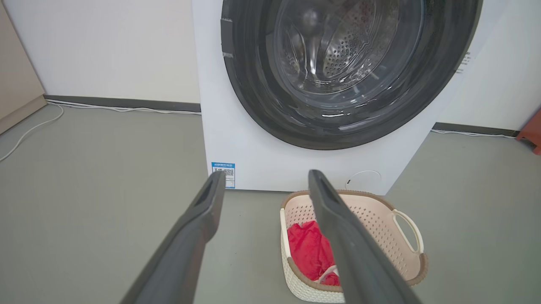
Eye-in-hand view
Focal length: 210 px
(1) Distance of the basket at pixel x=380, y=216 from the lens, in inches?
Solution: I'd say 22.5 inches.
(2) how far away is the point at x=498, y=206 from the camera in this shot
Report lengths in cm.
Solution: The point at x=498, y=206 sits about 76.4 centimetres away.
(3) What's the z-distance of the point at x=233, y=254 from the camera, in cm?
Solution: Depth: 56.0 centimetres.
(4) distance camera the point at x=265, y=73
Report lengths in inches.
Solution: Its depth is about 18.0 inches.
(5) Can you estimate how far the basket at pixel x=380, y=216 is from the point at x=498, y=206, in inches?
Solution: Approximately 23.5 inches.
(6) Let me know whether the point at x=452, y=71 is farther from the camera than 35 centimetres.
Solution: yep
